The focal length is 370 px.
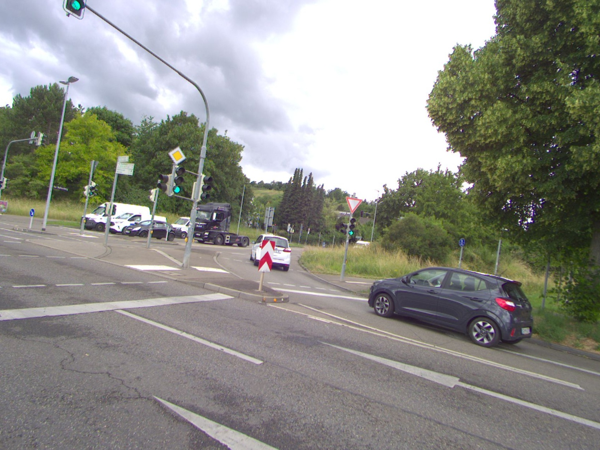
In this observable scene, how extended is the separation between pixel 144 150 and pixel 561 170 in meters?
58.7

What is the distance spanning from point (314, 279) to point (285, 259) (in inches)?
70.1

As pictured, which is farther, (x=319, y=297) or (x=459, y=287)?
(x=319, y=297)

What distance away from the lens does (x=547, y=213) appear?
35.0 feet

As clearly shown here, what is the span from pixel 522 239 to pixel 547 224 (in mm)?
1028

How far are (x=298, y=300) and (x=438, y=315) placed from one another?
3300mm

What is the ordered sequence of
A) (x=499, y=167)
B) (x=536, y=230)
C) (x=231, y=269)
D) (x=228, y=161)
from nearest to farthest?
(x=499, y=167) → (x=536, y=230) → (x=231, y=269) → (x=228, y=161)

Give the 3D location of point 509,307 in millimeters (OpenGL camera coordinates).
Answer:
(4064, -1554, -7272)

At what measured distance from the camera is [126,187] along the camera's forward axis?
50.7 metres

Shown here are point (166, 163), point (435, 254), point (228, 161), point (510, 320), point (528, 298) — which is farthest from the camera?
point (228, 161)

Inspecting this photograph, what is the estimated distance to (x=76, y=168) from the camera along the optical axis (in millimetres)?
45279

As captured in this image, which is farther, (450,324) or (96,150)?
(96,150)

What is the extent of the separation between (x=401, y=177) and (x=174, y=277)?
41.7 meters

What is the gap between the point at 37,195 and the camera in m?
44.0

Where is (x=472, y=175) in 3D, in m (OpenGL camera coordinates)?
(5.83, 1.60, -12.73)

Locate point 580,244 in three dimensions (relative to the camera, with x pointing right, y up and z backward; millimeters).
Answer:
(8531, -580, -11498)

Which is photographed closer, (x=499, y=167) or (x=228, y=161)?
(x=499, y=167)

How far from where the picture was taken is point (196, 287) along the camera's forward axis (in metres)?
9.08

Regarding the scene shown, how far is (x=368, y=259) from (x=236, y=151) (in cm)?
4191

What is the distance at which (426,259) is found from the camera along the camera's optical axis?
26509mm

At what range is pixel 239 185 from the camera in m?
66.6

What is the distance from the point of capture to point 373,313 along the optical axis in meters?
9.75

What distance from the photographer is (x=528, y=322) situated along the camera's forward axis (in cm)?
756
